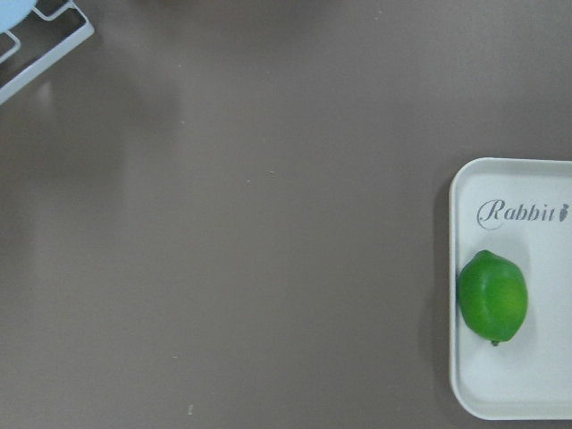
How far back from the lens is the spot at (277, 262)? No need to be exact. I'd say 35 cm.
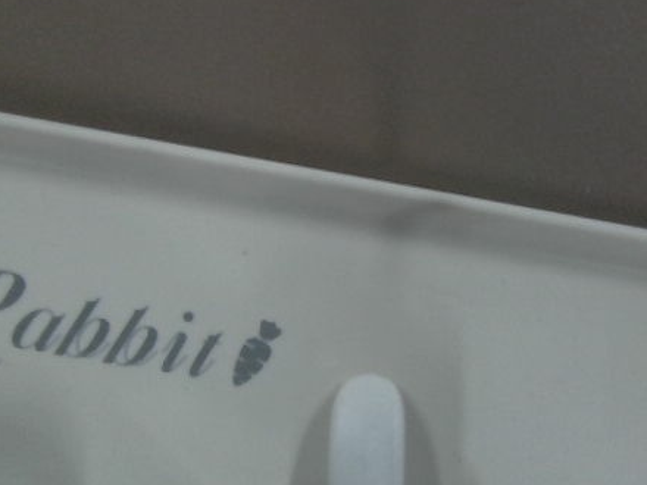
How far back from the lens is the spot at (506, 152)? No need to be exact. I'd say 17 cm.
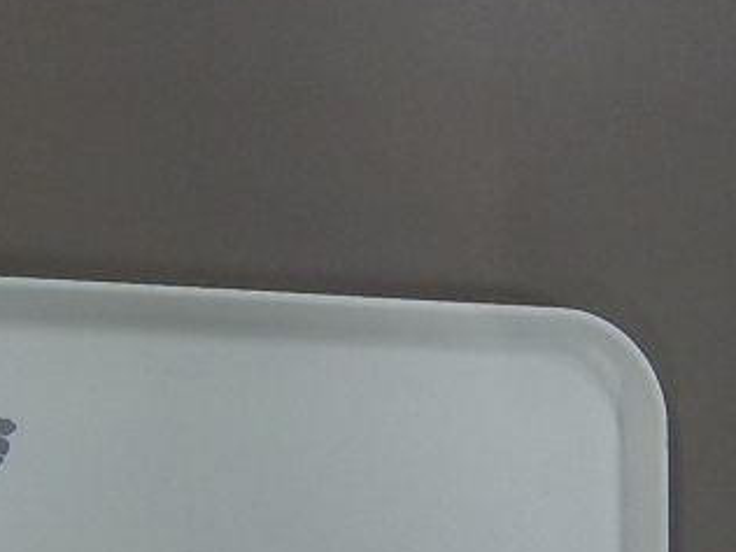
How far back from the lens is the spot at (492, 210)? No need to be exact. I'd say 34 cm.
